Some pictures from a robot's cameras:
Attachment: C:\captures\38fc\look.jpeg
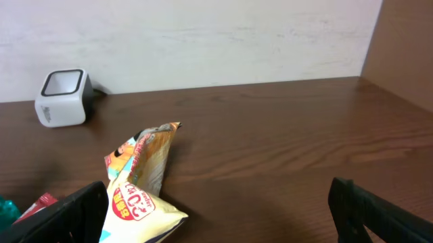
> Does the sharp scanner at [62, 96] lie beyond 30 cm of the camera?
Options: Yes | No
Yes
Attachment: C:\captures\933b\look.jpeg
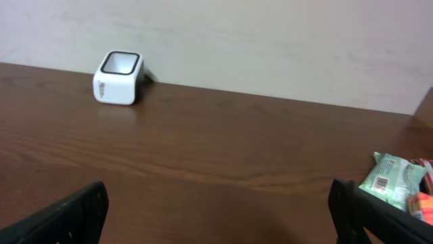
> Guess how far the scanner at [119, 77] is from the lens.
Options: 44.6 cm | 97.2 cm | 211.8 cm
44.6 cm
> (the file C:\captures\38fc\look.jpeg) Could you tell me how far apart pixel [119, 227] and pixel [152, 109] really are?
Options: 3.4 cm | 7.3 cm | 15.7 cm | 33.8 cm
33.8 cm
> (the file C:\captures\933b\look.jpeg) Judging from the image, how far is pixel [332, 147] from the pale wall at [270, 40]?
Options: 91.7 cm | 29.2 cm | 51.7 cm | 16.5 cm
29.2 cm
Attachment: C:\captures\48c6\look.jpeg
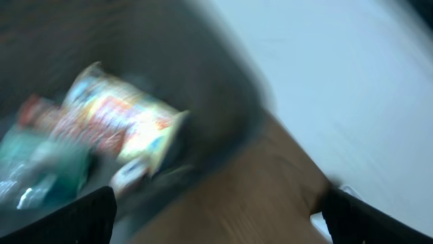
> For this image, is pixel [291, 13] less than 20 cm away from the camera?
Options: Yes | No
No
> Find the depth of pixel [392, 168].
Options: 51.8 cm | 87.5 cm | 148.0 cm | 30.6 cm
51.8 cm
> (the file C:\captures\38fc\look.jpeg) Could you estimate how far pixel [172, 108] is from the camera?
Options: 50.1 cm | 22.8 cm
50.1 cm
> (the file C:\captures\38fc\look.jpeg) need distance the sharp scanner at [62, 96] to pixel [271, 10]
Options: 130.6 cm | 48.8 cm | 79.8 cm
48.8 cm
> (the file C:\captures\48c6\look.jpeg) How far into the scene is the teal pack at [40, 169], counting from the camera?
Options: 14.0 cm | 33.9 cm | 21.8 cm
33.9 cm
